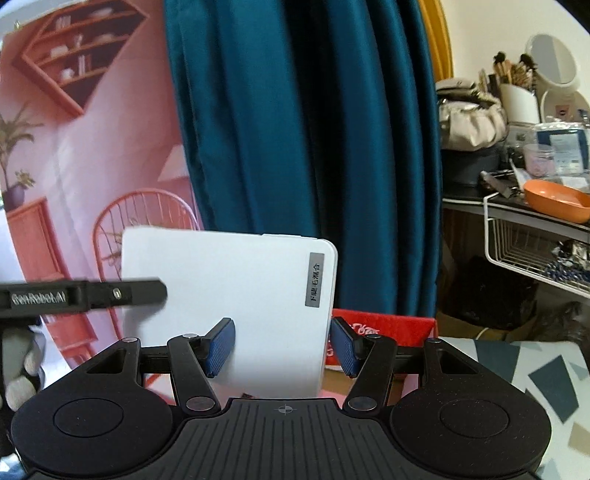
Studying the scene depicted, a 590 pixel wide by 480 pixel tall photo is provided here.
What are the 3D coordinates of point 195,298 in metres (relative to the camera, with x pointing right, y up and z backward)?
(-0.052, -0.024, -0.158)

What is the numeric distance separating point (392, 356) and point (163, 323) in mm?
143

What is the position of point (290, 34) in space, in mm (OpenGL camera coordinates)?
(12, 350, -328)

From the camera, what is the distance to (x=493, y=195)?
1.294ft

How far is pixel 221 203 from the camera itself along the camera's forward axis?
523mm

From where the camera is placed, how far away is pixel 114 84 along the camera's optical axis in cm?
68.0

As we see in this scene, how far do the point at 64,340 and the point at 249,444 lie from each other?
1177 mm

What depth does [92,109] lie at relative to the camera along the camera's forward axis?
672 mm

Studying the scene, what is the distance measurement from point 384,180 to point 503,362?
0.383m

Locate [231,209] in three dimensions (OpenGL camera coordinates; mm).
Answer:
(-100, 95, -523)

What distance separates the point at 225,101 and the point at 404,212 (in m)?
0.368

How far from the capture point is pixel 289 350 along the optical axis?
0.129 metres

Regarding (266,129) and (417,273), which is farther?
(417,273)

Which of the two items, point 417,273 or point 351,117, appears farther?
point 417,273

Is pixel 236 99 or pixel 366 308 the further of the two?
pixel 366 308

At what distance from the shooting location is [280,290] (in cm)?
14.1

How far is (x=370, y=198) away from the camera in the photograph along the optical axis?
1.401ft

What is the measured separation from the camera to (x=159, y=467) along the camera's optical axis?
36mm

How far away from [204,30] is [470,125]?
0.517 m

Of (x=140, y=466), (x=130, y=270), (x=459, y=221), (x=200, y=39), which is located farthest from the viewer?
(x=459, y=221)

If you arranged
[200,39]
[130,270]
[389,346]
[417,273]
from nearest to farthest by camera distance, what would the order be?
[389,346] → [130,270] → [200,39] → [417,273]

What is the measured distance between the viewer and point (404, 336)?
0.337 m

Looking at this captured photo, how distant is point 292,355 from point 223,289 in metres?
0.054
